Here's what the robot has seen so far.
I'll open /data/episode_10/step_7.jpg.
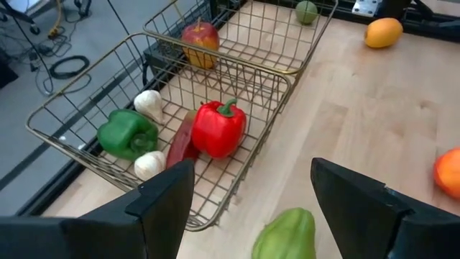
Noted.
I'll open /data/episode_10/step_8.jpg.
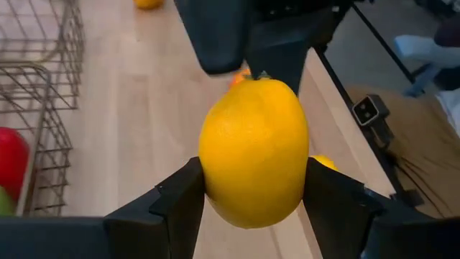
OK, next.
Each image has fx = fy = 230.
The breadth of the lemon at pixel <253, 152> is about 0.044 meters.
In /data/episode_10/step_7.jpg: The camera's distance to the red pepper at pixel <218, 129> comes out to 0.326 meters.
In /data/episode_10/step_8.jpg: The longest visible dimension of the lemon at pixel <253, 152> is 0.062 meters.
